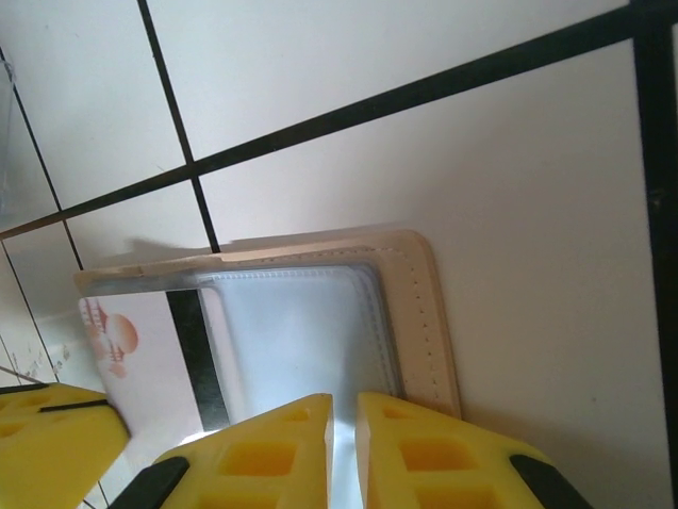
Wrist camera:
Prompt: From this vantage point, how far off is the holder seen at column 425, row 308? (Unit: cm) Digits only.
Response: 8.0

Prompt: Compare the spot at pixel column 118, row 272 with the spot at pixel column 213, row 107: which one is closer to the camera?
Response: spot at pixel column 213, row 107

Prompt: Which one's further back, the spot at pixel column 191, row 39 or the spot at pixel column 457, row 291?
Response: spot at pixel column 191, row 39

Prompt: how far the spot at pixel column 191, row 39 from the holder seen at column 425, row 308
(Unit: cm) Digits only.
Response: 8.2

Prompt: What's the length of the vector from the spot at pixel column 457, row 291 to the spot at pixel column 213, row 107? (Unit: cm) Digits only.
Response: 7.1

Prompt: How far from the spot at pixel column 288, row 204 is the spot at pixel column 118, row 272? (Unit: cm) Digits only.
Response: 9.0

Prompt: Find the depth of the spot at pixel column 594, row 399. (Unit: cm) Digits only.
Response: 6.7

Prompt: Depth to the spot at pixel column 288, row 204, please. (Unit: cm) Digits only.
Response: 9.5

